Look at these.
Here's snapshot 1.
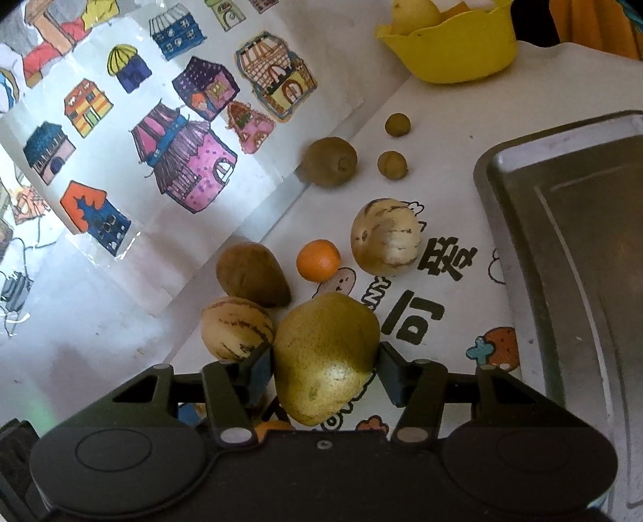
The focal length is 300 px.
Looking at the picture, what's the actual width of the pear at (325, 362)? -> ~0.057 meters
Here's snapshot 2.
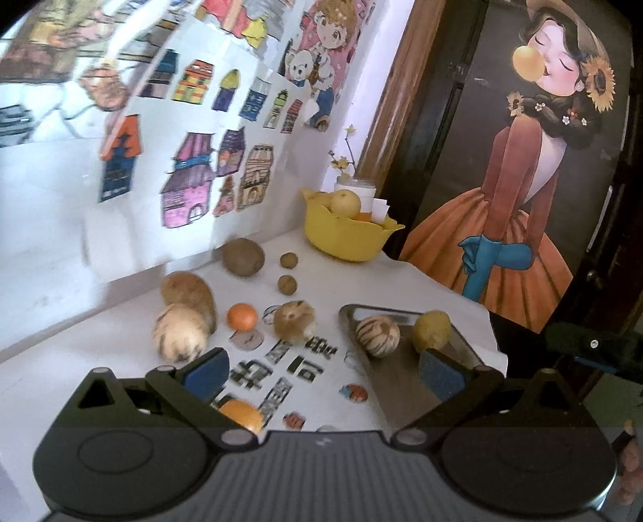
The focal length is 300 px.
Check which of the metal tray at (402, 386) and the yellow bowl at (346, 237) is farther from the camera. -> the yellow bowl
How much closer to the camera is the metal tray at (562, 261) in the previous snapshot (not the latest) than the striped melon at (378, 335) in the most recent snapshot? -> 0.204 meters
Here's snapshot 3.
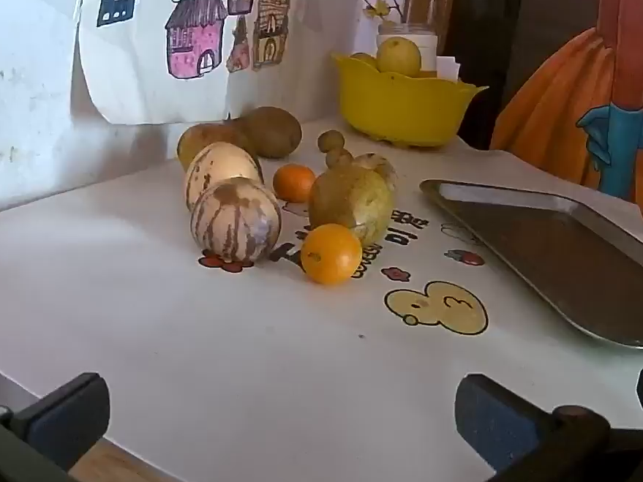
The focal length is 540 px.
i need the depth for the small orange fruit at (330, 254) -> ~0.291 meters
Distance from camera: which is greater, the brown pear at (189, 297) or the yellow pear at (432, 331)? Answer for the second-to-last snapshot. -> the yellow pear
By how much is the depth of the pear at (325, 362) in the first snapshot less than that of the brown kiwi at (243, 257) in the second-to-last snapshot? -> 0.288 meters
